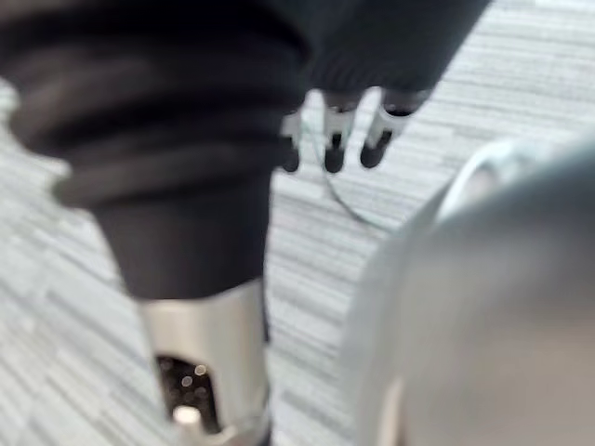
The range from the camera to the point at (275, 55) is 5 centimetres.
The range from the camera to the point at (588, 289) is 12 centimetres.
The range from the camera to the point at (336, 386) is 58 centimetres.
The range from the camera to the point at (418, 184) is 62 centimetres.
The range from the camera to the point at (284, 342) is 64 centimetres.
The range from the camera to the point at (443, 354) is 15 centimetres.
